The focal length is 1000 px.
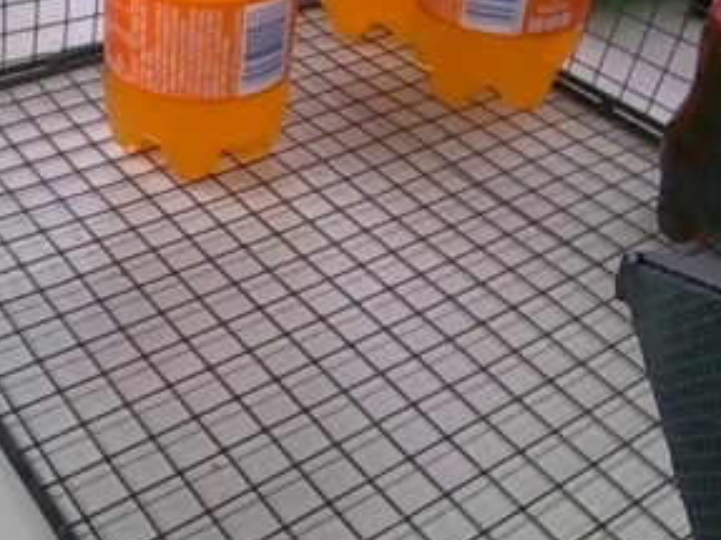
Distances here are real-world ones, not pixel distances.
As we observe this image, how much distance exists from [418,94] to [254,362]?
0.162m

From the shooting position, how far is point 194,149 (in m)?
0.320

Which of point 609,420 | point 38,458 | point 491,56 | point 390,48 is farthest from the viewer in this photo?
point 390,48

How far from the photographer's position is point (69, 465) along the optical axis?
23.2 centimetres

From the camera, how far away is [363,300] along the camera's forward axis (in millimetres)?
293

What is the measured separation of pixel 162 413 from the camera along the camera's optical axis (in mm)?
249

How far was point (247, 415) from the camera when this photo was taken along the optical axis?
0.252 metres

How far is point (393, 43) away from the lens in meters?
0.425

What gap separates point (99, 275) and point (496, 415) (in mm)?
118

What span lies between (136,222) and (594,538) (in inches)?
6.29

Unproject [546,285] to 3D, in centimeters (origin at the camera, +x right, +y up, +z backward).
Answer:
(5.4, -0.4, -30.9)

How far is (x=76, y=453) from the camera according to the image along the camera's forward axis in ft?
0.773

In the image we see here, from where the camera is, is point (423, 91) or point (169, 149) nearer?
point (169, 149)

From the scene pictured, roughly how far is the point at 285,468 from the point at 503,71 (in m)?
0.191

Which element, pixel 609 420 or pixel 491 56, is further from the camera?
pixel 491 56

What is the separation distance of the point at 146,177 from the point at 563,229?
0.448 feet

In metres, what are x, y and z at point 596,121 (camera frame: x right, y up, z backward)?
(0.087, 0.056, -0.390)

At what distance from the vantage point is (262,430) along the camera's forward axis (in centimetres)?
24.9

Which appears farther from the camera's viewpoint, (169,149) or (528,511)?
(169,149)

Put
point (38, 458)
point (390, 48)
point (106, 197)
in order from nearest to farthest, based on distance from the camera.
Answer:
1. point (38, 458)
2. point (106, 197)
3. point (390, 48)

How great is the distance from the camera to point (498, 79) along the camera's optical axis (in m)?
0.376

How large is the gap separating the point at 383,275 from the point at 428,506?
0.276 feet

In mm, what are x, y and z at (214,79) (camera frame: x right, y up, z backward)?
(-45, 59, -302)
